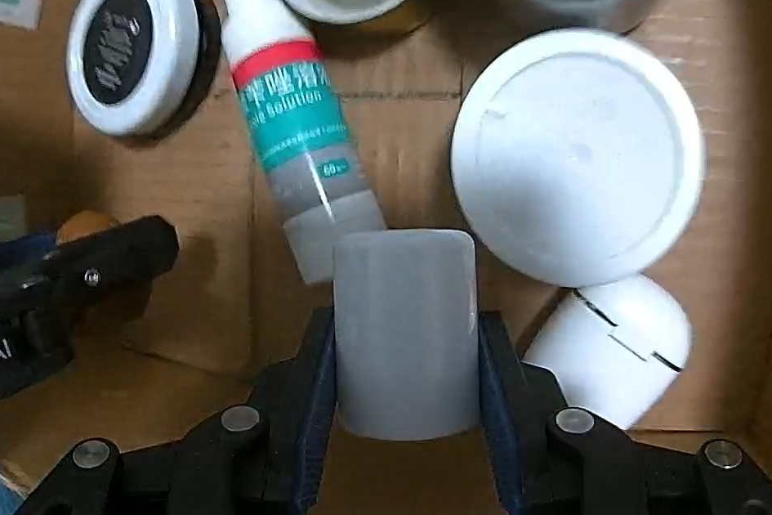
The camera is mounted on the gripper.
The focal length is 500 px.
open gripper how much for the plain white cylinder seen at (402, 287)?
a. 16 mm
b. 30 mm
=> b
Find the depth of the plain white cylinder seen at (402, 287).
a. 99 mm
b. 65 mm
=> a
